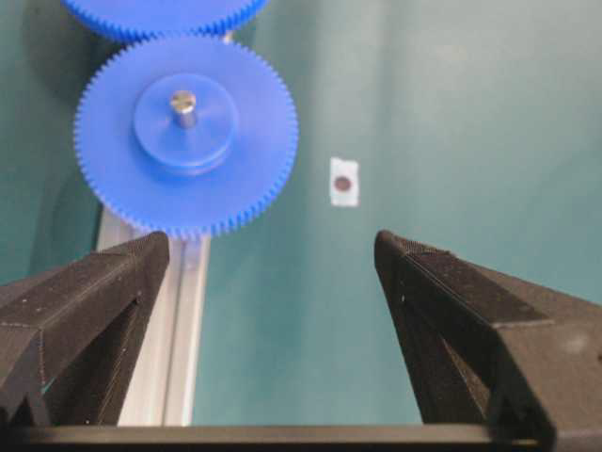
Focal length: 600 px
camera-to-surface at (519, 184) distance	389 mm
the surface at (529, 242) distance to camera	375 mm
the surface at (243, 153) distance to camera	323 mm
